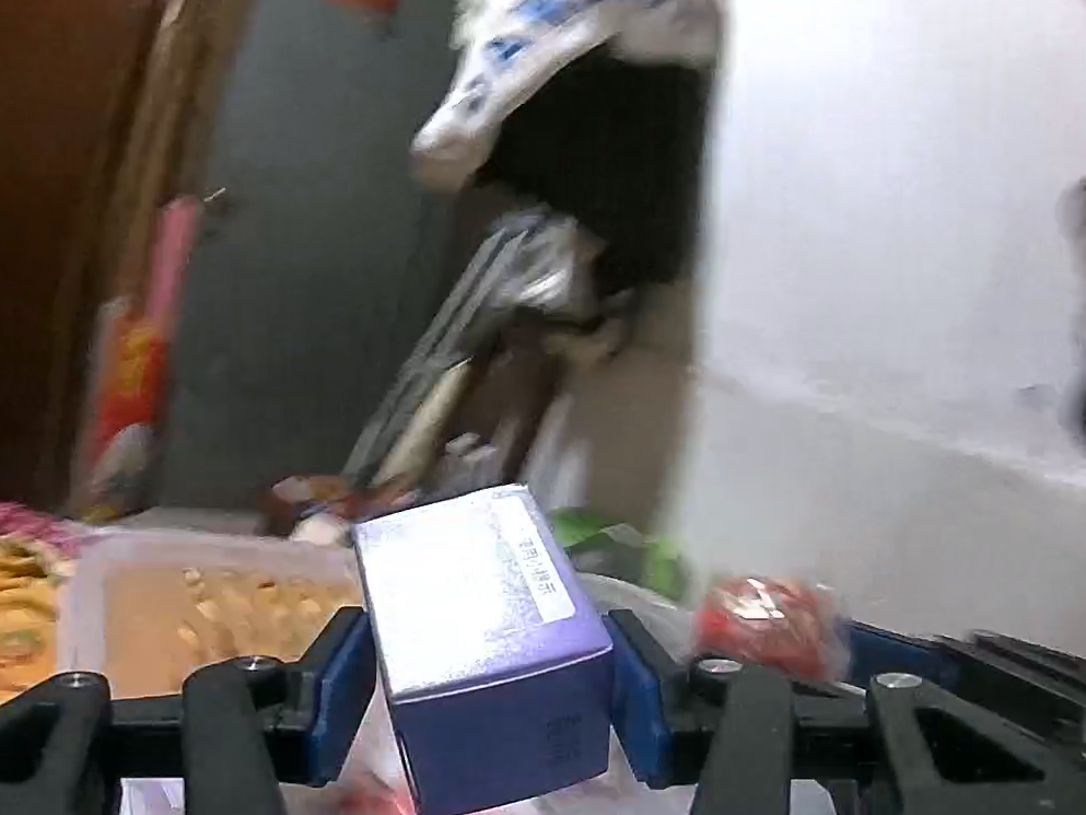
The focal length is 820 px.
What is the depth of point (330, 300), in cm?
255.8
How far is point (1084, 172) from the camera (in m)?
0.657
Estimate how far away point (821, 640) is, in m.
0.213
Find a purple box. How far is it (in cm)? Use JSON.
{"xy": [486, 652], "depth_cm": 13.0}
